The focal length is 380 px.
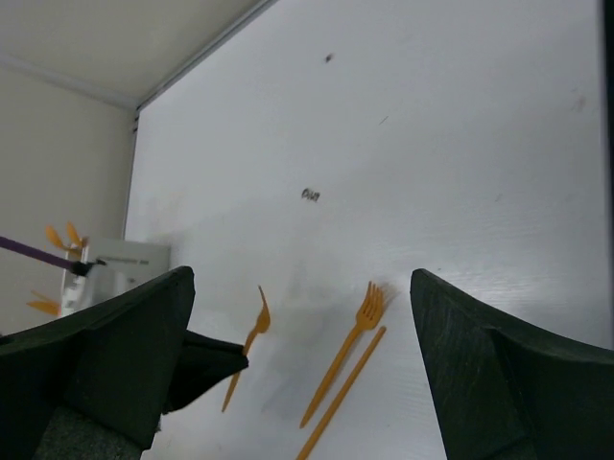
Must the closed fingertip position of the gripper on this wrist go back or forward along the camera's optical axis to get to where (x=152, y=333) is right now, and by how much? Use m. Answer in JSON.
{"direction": "back", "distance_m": 0.038}

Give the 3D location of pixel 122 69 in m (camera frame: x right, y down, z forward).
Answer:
(-0.413, -0.338, 0.798)

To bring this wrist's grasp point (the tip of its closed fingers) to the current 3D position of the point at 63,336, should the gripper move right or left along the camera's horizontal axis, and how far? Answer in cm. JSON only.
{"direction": "left", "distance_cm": 4.7}

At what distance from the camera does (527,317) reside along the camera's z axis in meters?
0.261

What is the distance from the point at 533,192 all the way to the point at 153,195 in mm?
663

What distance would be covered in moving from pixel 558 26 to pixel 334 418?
0.380 metres

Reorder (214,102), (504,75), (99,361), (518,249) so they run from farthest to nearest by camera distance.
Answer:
(214,102), (504,75), (518,249), (99,361)

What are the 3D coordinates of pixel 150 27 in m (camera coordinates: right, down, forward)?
(-0.299, -0.362, 0.674)

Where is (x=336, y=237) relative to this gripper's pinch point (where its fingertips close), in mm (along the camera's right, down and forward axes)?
(28, -9, 245)

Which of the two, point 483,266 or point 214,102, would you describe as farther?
point 214,102

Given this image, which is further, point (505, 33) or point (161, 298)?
point (505, 33)

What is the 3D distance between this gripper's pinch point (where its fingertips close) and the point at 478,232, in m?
0.198

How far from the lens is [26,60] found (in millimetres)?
769

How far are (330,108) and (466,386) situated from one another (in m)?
0.382

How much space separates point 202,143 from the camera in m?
0.629

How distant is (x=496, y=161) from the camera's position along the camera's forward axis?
0.964ft

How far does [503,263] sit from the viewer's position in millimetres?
278

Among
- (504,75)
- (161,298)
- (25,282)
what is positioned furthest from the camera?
(25,282)

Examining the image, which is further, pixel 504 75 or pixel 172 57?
pixel 172 57

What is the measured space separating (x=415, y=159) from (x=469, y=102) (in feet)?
0.212

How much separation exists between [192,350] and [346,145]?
0.255m

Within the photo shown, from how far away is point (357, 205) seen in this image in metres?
0.382

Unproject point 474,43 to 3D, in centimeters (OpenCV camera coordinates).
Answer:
(13.8, -15.9, 32.3)

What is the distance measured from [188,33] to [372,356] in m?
0.657

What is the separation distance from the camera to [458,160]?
1.036ft

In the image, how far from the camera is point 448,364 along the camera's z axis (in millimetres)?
107

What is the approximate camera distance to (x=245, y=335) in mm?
471
